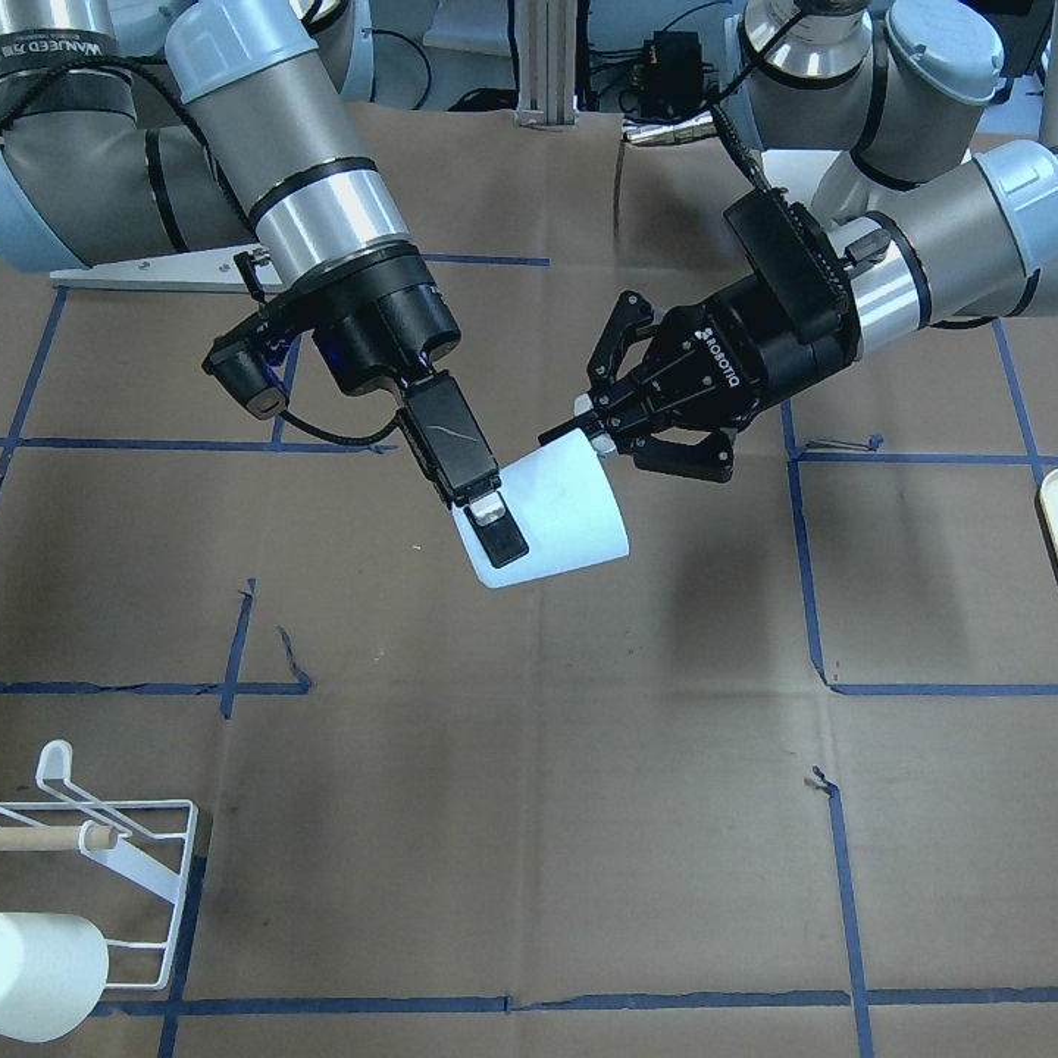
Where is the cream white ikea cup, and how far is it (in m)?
(24, 974), 0.589 m
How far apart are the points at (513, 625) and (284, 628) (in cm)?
19.4
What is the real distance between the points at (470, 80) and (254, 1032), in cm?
206.1
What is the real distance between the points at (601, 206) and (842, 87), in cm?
30.9
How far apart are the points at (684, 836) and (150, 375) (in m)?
0.666
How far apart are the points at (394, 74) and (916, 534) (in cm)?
183.6
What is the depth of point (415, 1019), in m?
0.723
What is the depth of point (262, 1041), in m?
0.714
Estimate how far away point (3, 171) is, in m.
0.599
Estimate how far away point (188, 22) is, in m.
0.527
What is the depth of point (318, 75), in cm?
54.7
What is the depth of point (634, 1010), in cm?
73.6
